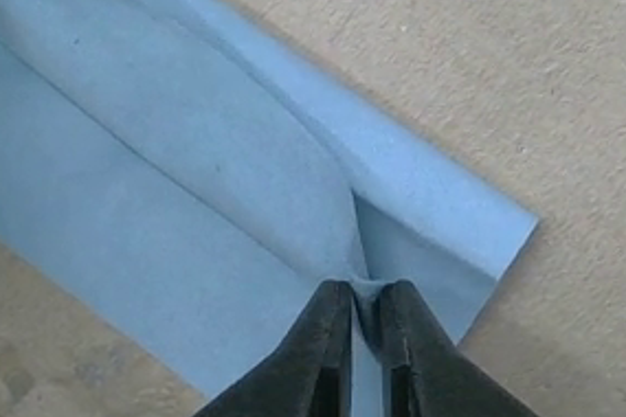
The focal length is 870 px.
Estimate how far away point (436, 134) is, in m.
0.161
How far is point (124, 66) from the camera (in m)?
0.167
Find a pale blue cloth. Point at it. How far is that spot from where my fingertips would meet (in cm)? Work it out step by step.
Where the fingertips would meet: pixel (365, 298), depth: about 15.0 cm
Pale blue cloth: pixel (91, 106), depth: about 17.1 cm
Ahead = object depth - fingertip depth = 17.1 - 15.0 = 2.1 cm
Right of the fingertips: about -5.5 cm
Down from the fingertips: about -3.6 cm
Straight-line distance = sqrt(ahead^2 + right^2 + down^2) = sqrt(2.1^2 + (-5.5)^2 + (-3.6)^2) = 6.9 cm
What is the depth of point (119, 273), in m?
0.178
